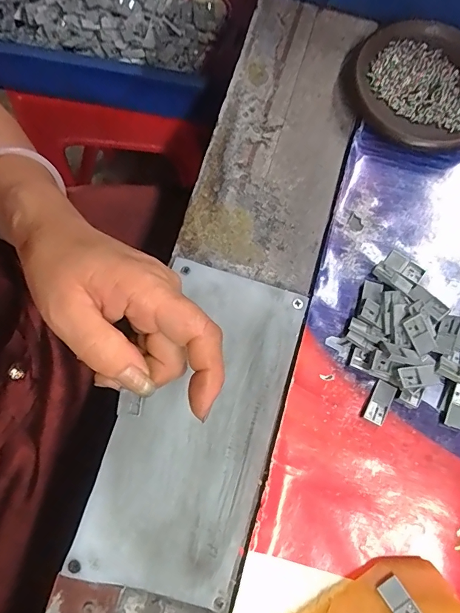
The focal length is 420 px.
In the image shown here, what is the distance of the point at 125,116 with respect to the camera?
59.2 centimetres

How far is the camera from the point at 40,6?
0.581 meters

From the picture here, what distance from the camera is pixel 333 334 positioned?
27.3 centimetres

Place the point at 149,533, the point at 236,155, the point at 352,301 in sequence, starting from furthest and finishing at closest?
the point at 236,155 > the point at 352,301 > the point at 149,533

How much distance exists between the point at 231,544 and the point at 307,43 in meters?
0.379

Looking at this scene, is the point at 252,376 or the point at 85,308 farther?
the point at 252,376

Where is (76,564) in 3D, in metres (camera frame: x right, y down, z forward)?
(-0.086, 0.144, 0.221)

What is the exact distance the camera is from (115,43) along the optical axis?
22.12 inches

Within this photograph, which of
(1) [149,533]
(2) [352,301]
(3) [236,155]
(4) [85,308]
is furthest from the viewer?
(3) [236,155]

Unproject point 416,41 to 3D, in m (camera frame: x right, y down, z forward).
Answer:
(0.143, -0.201, 0.340)

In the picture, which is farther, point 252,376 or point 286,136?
point 286,136

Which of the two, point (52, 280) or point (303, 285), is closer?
point (52, 280)

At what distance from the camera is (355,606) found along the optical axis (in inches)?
8.38

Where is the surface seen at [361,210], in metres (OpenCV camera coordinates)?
(0.095, -0.068, 0.305)

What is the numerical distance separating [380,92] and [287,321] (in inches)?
7.73

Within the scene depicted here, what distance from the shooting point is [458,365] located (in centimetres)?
26.1

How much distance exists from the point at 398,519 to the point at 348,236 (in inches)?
7.42

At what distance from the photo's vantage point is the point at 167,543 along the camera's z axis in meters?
0.225

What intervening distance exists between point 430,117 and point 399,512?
285 millimetres

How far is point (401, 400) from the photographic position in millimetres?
257

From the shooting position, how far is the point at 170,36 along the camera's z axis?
571mm

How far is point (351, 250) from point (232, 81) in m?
0.170

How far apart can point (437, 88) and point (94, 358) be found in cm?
32.0
